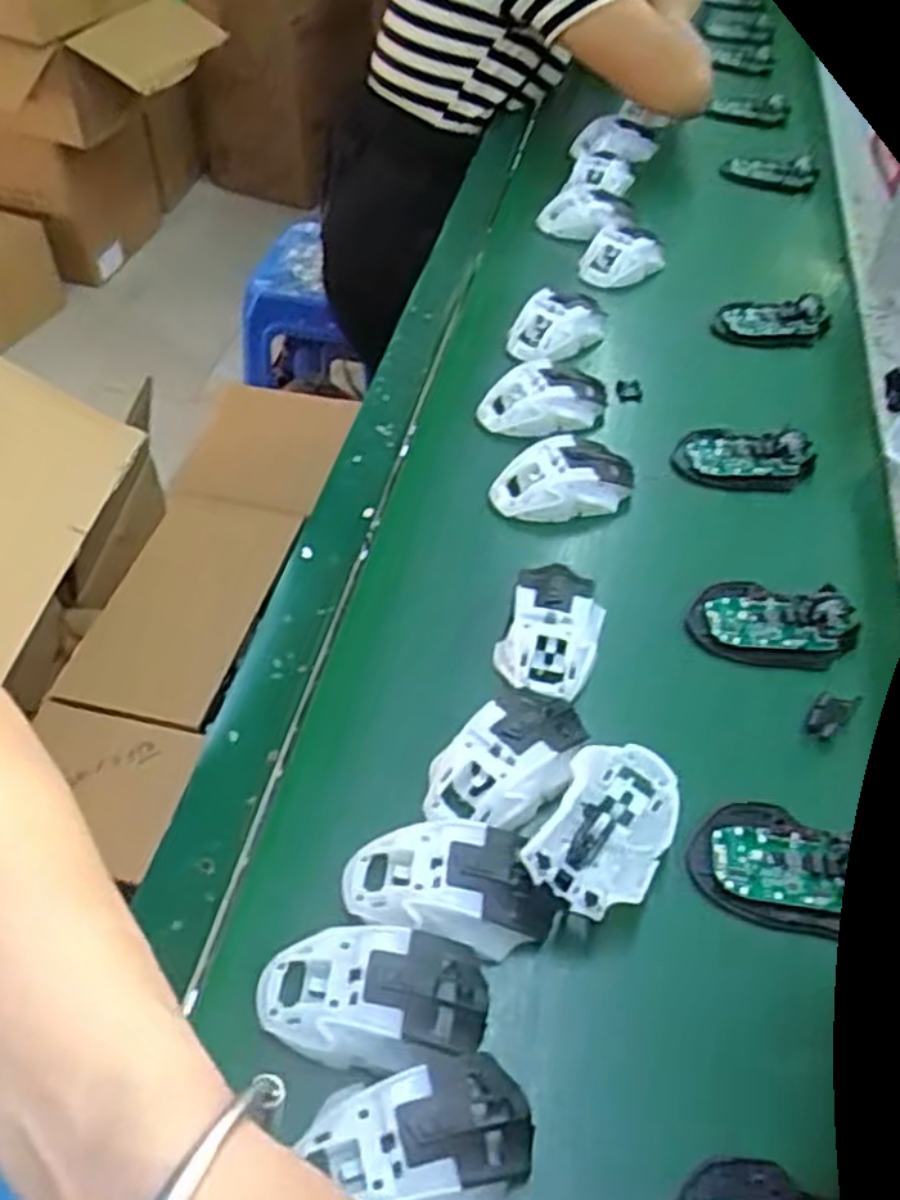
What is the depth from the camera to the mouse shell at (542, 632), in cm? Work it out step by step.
Opposite edges: (564, 566), (522, 690)
Real span across the view ≈ 9.1 cm
Span in the image = √((564 - 522)² + (690 - 566)²) = 131 px
Focal length ≈ 900 px
Depth = focal length · real span / span in the image = 900 · 9.1 / 131 = 62.5 cm
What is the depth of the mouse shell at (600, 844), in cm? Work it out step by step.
Opposite edges: (660, 756), (570, 912)
Real span across the view ≈ 10.3 cm
Span in the image = √((660 - 570)² + (912 - 756)²) = 180 px
Depth = focal length · real span / span in the image = 900 · 10.3 / 180 = 51.5 cm
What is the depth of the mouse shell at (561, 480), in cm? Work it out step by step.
Opposite edges: (488, 492), (633, 469)
Real span across the view ≈ 11.6 cm
Span in the image = √((633 - 488)² + (492 - 469)²) = 147 px
Depth = focal length · real span / span in the image = 900 · 11.6 / 147 = 71.0 cm
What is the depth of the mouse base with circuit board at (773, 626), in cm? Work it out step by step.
Opposite edges: (685, 621), (860, 630)
Real span across the view ≈ 12.4 cm
Span in the image = √((860 - 685)² + (630 - 621)²) = 175 px
Depth = focal length · real span / span in the image = 900 · 12.4 / 175 = 63.8 cm
